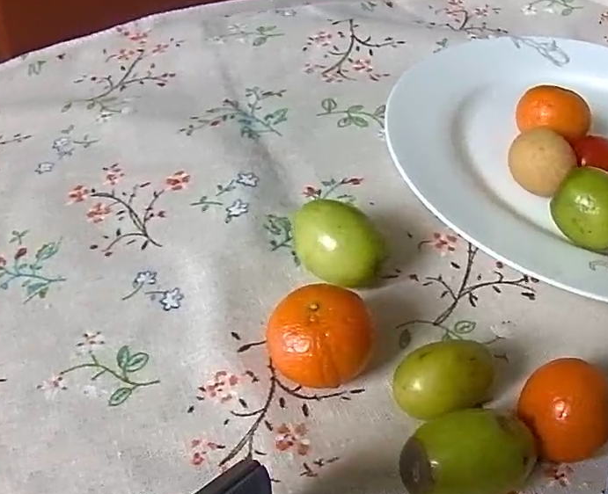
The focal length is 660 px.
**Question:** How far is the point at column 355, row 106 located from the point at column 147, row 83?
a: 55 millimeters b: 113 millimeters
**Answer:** b

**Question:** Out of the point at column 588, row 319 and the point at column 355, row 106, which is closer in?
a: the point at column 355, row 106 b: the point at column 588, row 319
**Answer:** b

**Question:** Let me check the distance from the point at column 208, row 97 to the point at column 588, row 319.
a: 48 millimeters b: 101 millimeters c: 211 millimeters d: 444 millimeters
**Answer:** c

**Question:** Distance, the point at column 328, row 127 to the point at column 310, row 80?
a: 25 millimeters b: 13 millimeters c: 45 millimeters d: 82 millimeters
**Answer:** c

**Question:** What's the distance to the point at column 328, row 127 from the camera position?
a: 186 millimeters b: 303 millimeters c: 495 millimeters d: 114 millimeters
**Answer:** b

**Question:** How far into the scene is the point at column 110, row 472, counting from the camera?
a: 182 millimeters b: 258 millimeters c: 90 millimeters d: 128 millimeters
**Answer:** a

